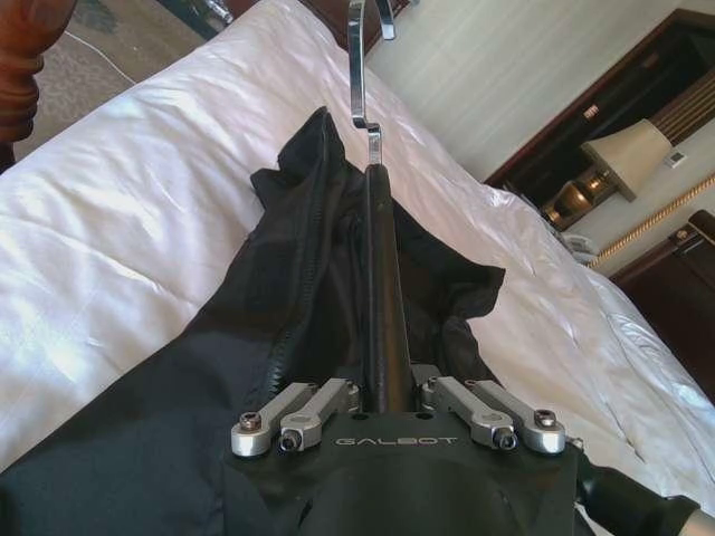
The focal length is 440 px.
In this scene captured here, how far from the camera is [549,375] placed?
0.821 meters

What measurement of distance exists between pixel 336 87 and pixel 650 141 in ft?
6.721

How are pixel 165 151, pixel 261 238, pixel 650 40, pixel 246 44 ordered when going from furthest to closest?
pixel 650 40 → pixel 246 44 → pixel 165 151 → pixel 261 238

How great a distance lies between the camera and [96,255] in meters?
0.306

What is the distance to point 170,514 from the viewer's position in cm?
20.8

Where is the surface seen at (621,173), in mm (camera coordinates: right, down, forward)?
(1426, -547, 2375)

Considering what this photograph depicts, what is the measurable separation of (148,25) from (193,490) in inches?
97.01

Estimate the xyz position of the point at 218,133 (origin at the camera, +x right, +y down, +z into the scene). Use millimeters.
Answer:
(-170, -170, 530)

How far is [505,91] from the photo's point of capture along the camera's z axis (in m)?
3.495

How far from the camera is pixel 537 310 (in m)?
1.012

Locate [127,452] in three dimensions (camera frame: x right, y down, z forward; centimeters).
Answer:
(-11.3, 8.7, 21.4)

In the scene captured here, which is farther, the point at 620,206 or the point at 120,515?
the point at 620,206

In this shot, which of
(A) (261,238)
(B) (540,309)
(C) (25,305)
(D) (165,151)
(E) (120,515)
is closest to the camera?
(E) (120,515)

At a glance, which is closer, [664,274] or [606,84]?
[664,274]

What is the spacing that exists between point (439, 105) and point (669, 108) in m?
1.567

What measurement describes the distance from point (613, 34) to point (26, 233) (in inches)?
159.99

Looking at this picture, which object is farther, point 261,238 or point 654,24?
point 654,24

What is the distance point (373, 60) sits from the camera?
3265 mm

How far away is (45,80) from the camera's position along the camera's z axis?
133.9 centimetres

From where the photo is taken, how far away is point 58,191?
1.067 ft

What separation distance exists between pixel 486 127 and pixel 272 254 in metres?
3.729

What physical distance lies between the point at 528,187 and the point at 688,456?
3.152m

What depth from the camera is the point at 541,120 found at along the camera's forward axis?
3.647 metres
